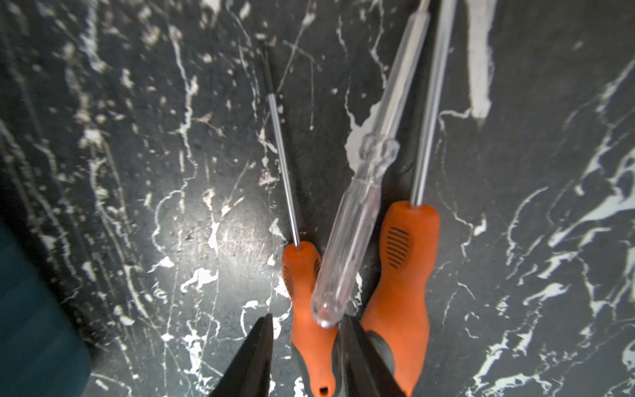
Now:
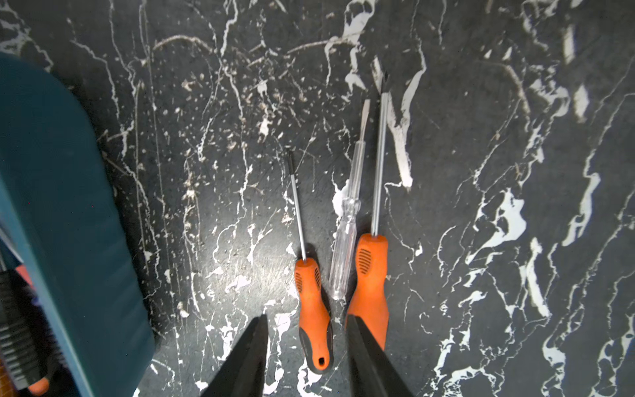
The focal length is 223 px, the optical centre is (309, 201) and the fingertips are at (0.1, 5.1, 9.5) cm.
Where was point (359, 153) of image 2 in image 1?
[409, 42]
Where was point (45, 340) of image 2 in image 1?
out of view
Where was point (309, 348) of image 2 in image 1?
[305, 373]
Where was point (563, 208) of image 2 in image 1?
out of view
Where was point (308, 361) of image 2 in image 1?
[304, 385]
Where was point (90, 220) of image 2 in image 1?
out of view
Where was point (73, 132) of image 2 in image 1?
out of view
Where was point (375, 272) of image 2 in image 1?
[415, 266]
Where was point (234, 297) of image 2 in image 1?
[196, 298]
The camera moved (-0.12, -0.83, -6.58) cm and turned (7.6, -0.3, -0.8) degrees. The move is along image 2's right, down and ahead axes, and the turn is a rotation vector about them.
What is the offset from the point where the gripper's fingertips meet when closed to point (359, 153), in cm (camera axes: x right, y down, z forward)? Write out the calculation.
Same point in image 1: (409, 42)
Lens distortion: small
With the camera's turn undone = (409, 42) rotated by (-7.6, 0.3, 0.8) degrees = (404, 84)
Shift in y = 84 − 153 = -69 px
Pixels from centre = 84 − 201 = -117 px
Depth = (focal length × move down − pixels from centre × move ahead) ÷ shift = (223 × (-0.83) − (-117) × (-6.58)) ÷ (-69) = (-185.09 − 769.86) ÷ (-69) = -954.95 ÷ (-69) = 13.8 cm
Right of the camera ≈ 3.1 cm
Down from the camera ≈ -2.8 cm
From the fingertips = (right, down, depth) − fingertips = (3.1, -2.8, 13.8) − (0.1, 5.1, 9.5) = (3.0, -7.9, 4.3) cm
Is that point where the fingertips would close? no
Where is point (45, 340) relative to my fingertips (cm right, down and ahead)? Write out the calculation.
Same point in image 1: out of view, so can't triangulate
Estimated depth ≈ 16.4 cm
Right of the camera ≈ -19.5 cm
Down from the camera ≈ 9.6 cm
From the fingertips = (right, down, depth) − fingertips = (-19.5, 9.6, 16.4) − (0.1, 5.1, 9.5) = (-19.6, 4.5, 6.9) cm
Is that point where the fingertips would close? no
